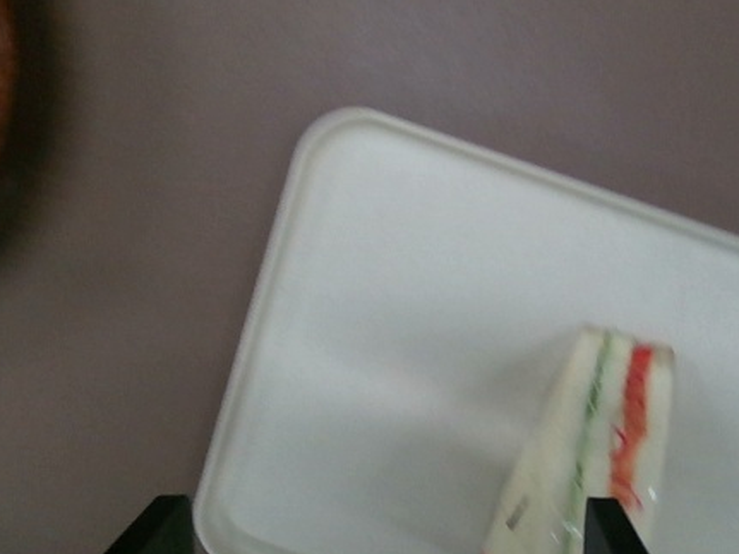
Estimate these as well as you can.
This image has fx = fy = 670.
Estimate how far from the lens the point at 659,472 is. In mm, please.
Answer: 301 mm
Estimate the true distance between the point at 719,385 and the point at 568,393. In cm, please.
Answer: 7.9 cm
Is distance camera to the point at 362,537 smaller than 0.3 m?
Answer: no
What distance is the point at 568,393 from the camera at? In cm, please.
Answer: 31.9 cm
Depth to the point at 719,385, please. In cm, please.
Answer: 31.8 cm
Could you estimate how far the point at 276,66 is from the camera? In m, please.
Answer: 0.347 m
